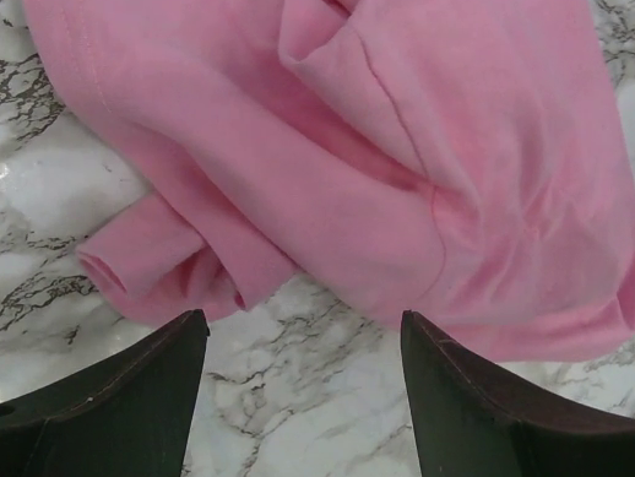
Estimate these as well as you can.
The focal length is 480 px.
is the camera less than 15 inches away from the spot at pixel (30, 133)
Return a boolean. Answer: true
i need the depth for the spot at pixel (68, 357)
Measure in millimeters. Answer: 185 millimeters
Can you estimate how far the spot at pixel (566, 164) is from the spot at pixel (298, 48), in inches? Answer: 7.0 inches
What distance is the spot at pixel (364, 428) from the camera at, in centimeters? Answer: 25.8 centimeters
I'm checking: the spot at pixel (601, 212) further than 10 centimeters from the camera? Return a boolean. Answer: true
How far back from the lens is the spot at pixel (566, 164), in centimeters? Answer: 26.2 centimeters
